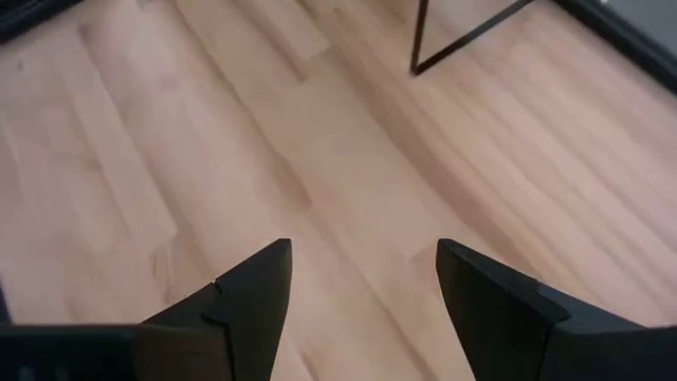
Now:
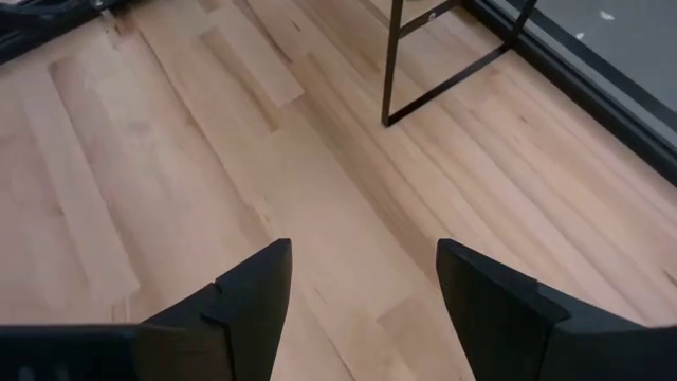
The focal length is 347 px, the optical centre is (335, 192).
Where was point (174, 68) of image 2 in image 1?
[200, 25]
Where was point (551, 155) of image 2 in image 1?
[586, 99]
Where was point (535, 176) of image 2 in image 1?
[569, 120]
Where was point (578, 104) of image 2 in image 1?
[614, 47]
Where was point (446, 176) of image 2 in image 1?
[478, 122]
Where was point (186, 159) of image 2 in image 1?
[217, 112]
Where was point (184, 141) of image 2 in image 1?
[214, 95]
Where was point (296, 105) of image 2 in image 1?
[323, 57]
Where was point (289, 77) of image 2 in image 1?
[315, 31]
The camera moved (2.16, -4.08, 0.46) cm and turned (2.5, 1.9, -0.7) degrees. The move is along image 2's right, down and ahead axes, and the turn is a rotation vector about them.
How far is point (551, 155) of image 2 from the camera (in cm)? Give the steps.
Same point in image 1: (586, 99)
Lens distortion: small
With the camera's turn undone = (586, 99) rotated by (-2.5, -1.9, 0.7) degrees = (567, 120)
Shift in y = 120 - 155 = -35 px
Pixels from centre = 120 - 192 = -72 px
Depth = (focal length * move down - pixels from centre * move ahead) / shift = (347 * (-4.08) - (-72) * 0.46) / (-35) = (-1415.76 - (-33.12)) / (-35) = -1382.64 / (-35) = 39.5 cm
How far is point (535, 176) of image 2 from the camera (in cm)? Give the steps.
Same point in image 1: (569, 120)
Lens distortion: small
With the camera's turn undone = (569, 120) rotated by (-2.5, -1.9, 0.7) degrees = (552, 140)
Shift in y = 140 - 176 = -36 px
Pixels from centre = 140 - 192 = -52 px
Depth = (focal length * move down - pixels from centre * move ahead) / shift = (347 * (-4.08) - (-52) * 0.46) / (-36) = (-1415.76 - (-23.92)) / (-36) = -1391.84 / (-36) = 38.7 cm
